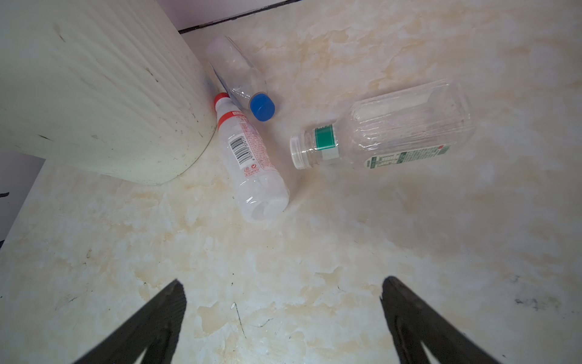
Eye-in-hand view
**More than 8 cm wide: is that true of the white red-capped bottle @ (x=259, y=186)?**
no

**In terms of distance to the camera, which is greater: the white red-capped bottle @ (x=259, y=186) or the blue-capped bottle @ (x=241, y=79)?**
the blue-capped bottle

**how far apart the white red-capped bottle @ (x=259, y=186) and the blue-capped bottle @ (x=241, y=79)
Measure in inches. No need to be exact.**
approx. 6 in

